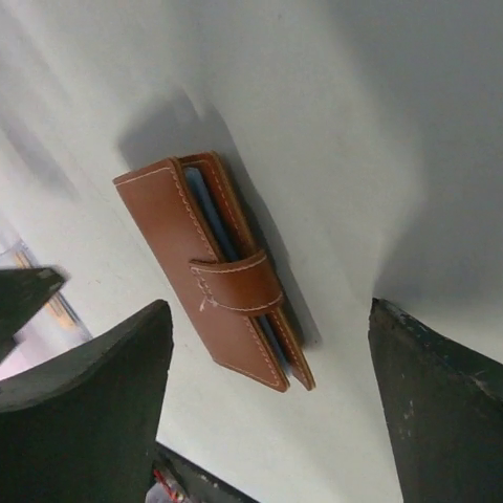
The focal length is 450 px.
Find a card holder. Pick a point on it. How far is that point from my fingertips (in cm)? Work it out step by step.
Where the fingertips would meet: at (271, 305), depth ≈ 14.9 cm
Card holder: at (178, 194), depth ≈ 16.0 cm
Ahead = object depth - fingertip depth = 16.0 - 14.9 = 1.1 cm
Right of the fingertips ≈ -3.3 cm
Down from the fingertips ≈ -3.8 cm
Total distance = √(ahead² + right² + down²) = √(1.1² + (-3.3)² + (-3.8)²) = 5.2 cm
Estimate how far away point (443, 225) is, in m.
0.115
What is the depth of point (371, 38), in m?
0.101
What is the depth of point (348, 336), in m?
0.170
